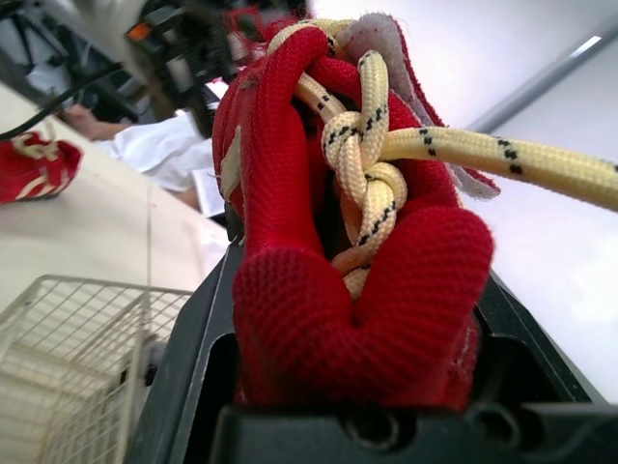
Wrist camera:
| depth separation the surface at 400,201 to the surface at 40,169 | 35.6 cm |
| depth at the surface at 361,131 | 6.5 cm |
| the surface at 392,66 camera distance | 7.2 cm |
